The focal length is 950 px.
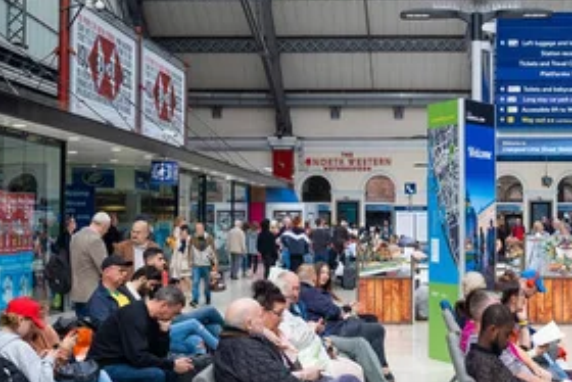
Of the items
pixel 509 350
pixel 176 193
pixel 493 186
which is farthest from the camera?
pixel 176 193

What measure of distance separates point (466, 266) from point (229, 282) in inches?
518

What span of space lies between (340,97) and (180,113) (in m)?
16.3

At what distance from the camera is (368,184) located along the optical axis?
4078 cm

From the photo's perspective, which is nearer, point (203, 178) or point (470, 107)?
point (470, 107)

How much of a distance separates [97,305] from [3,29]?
18288 millimetres

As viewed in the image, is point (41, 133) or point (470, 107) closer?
point (470, 107)

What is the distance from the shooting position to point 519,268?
635 inches

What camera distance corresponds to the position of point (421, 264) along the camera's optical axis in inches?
592

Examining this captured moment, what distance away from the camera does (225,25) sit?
122 feet

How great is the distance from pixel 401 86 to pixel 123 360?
3362 centimetres

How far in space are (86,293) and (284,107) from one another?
28.9 meters

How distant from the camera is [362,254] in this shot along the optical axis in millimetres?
20979

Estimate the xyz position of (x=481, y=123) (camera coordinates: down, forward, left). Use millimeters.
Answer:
(-735, 10209, -2117)

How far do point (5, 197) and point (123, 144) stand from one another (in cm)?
274

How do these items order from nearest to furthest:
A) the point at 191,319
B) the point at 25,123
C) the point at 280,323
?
the point at 280,323
the point at 191,319
the point at 25,123

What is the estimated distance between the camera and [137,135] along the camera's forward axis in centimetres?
1643

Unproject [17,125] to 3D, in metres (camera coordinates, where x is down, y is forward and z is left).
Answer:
(-0.86, 13.14, 3.51)

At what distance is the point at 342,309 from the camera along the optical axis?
9.11 meters

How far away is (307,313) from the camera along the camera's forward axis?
836 centimetres

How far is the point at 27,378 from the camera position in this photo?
5671 millimetres

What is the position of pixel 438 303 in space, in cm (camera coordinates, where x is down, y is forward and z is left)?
(119, 997, -161)

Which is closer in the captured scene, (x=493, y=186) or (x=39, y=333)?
(x=39, y=333)
